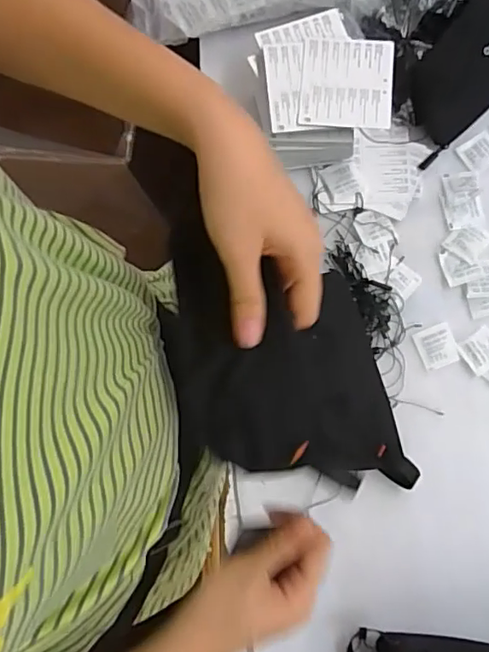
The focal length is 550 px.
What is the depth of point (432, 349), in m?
0.56
